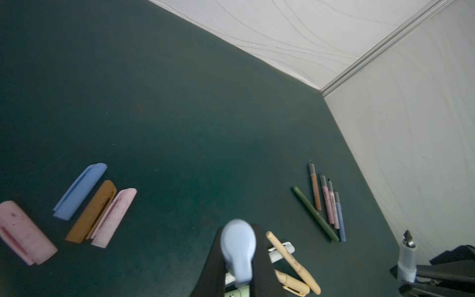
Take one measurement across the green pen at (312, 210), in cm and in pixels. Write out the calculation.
Physical span ≈ 14.1 cm
Opposite edges: (293, 187), (338, 241)
Span in pixels = √((338 - 293)² + (241 - 187)²) = 70 px
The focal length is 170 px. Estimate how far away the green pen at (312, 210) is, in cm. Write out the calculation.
Depth = focal length · physical span / span in pixels = 170 · 14.1 / 70 = 34.2 cm
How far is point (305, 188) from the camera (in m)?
0.390
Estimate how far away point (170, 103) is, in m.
0.291
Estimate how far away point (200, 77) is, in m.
0.366
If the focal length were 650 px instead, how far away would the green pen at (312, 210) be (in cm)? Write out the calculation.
Depth = focal length · physical span / span in pixels = 650 · 14.1 / 70 = 130.9 cm
